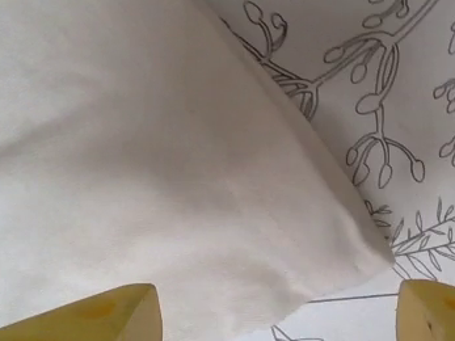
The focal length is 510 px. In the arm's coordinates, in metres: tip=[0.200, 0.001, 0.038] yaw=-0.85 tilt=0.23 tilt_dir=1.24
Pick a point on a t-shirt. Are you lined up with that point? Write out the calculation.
T-shirt: pixel (19, 97)
Spot straight below the gripper: (291, 229)
Gap right in the picture ~ -0.064 m
Gap up in the picture ~ 0.031 m
Picture right, in the arm's axes = (cos(yaw), sin(yaw)) = (cos(-0.85), sin(-0.85)) = (0.660, -0.751)
Picture up, in the arm's axes = (-sin(yaw), cos(yaw)) = (0.751, 0.660)
Move = gap right * picture right + gap up * picture up = -0.064 * (0.660, -0.751) + 0.031 * (0.751, 0.660) = (-0.019, 0.069) m
Goal = tip + move = (0.200, 0.001) + (-0.019, 0.069) = (0.181, 0.070) m
Distance to move = sqrt((-0.019)**2 + 0.069**2) = 0.072 m
Lined up (within 0.02 m)? 0.072 >= 0.02, so no
